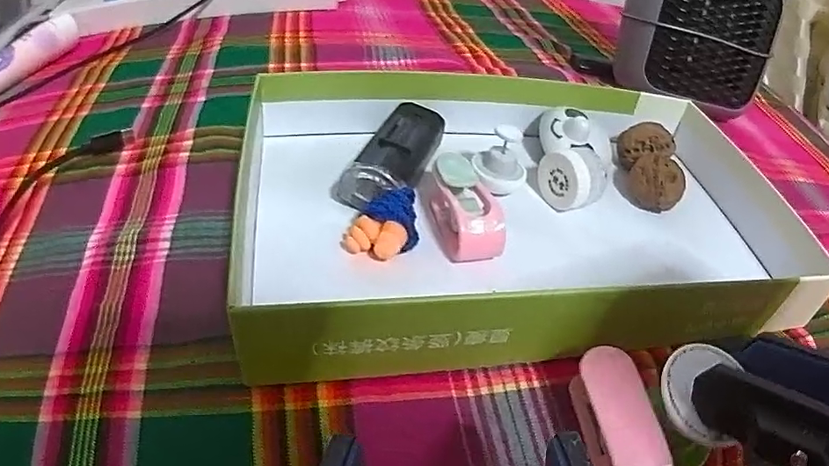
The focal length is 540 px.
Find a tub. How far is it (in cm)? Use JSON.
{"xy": [684, 372], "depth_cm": 14.6}
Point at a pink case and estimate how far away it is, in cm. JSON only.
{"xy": [622, 425], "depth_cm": 14.5}
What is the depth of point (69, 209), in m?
0.195
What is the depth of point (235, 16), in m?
0.361
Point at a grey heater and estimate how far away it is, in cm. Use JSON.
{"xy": [706, 25], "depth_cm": 29.4}
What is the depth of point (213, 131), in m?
0.243
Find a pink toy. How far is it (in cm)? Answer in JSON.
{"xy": [469, 218], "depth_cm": 19.3}
